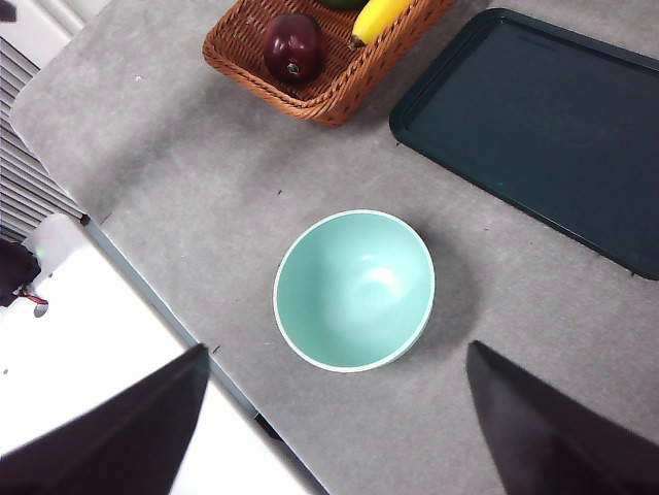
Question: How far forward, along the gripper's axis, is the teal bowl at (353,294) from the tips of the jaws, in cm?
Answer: about 23.7 centimetres

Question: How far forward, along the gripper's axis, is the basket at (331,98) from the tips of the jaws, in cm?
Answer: about 31.1 centimetres

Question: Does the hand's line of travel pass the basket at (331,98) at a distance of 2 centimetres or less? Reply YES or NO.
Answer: NO

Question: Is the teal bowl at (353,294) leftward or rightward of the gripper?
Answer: right

